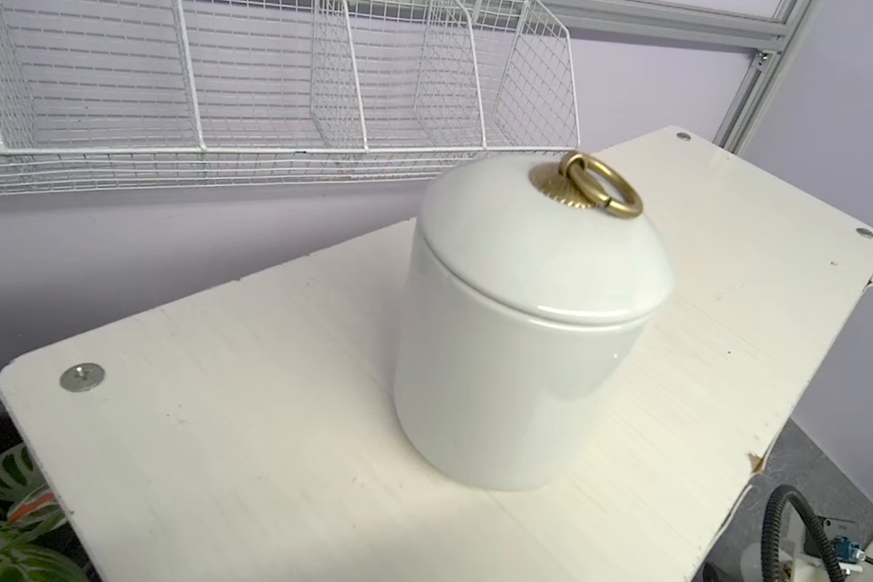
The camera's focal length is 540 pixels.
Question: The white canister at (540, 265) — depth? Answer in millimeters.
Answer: Approximately 131 millimeters.

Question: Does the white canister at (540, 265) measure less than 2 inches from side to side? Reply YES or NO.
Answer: NO

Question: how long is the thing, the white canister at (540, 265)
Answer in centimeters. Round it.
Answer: Around 10 centimeters, longest side.

